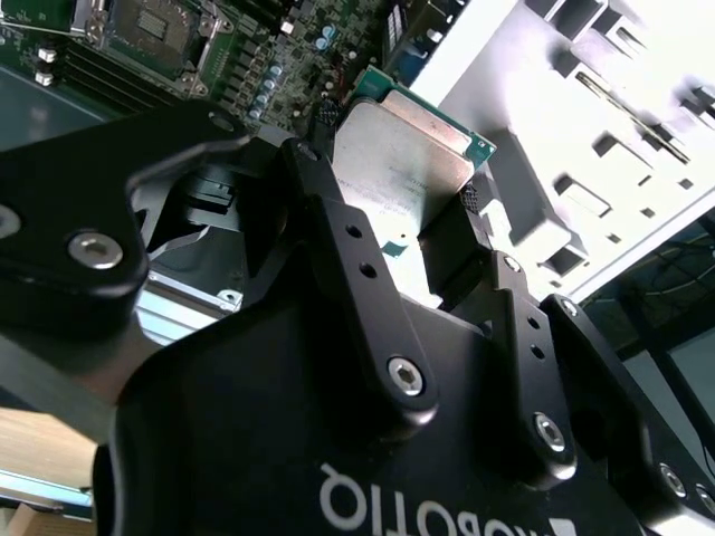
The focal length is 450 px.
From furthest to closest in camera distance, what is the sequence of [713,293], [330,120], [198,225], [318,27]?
[713,293], [318,27], [330,120], [198,225]

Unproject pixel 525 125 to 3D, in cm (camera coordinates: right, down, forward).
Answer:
(14.7, -12.2, 38.1)

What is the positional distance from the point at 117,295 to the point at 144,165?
0.032m

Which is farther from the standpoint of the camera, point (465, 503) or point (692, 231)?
point (692, 231)

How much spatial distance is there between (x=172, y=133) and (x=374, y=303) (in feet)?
0.189

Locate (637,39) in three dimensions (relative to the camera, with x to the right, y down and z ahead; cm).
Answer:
(20.2, -16.2, 31.3)

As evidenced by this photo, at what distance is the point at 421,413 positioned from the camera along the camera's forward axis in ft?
0.217

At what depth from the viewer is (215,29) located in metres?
0.321

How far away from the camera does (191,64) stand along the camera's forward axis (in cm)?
34.1

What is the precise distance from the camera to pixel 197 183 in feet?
0.344

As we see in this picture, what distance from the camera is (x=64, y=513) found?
134.1 centimetres

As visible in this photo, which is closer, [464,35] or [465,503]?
[465,503]

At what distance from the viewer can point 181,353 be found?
2.54 inches

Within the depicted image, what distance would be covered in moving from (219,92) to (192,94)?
0.022 metres

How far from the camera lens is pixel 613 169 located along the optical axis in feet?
1.312

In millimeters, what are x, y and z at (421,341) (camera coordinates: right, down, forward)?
(13, 15, 90)

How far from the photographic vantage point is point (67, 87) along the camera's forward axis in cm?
35.4

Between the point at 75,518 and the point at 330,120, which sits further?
the point at 75,518

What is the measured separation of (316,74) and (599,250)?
1.144 ft

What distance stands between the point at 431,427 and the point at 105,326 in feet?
0.178

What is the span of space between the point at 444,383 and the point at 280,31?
0.308m

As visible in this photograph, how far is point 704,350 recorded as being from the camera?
1284 millimetres

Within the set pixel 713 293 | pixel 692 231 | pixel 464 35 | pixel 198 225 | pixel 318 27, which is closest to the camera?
pixel 198 225
